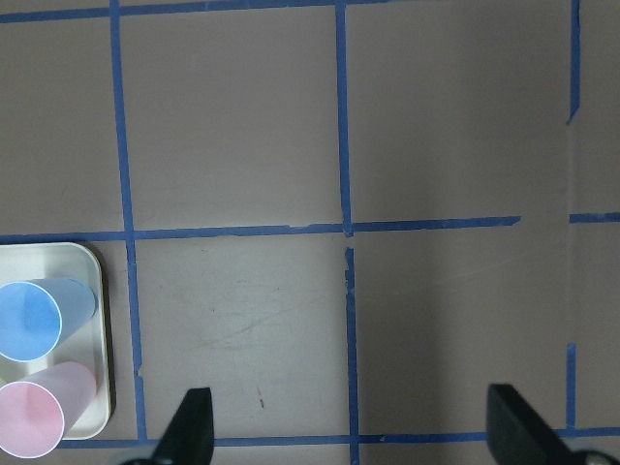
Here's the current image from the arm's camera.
Tell me how far into the scene point (x=17, y=186) sits, measured from the camera. Use cm. Answer in a sentence. -> Measured from the camera, point (x=17, y=186) is 49.5 centimetres away.
what's the real distance point (x=460, y=201) to point (x=386, y=259)
Use cm. Answer in a sentence. -> The 3D distance between point (x=460, y=201) and point (x=386, y=259) comes to 10.1 centimetres.
what depth is point (x=460, y=201) at
Use cm. Answer in a sentence. -> In camera coordinates, point (x=460, y=201) has a depth of 48.4 centimetres.
what's the real distance point (x=572, y=42) to point (x=451, y=148)
Use cm. Answer in a sentence. -> As the crow flies, point (x=572, y=42) to point (x=451, y=148) is 16.5 centimetres.
Depth of point (x=572, y=42) from the viewer in cm? Answer in a sentence. -> The z-distance from the camera to point (x=572, y=42) is 46.8 centimetres.
What's the range from the camera to point (x=276, y=390) in cm? Answer in a sentence. -> Relative to the camera, point (x=276, y=390) sits at a depth of 50.6 centimetres.
What's the distance from my viewpoint to point (x=160, y=47) in cm? Answer in a sentence. -> The range from the camera to point (x=160, y=47) is 47.9 centimetres.
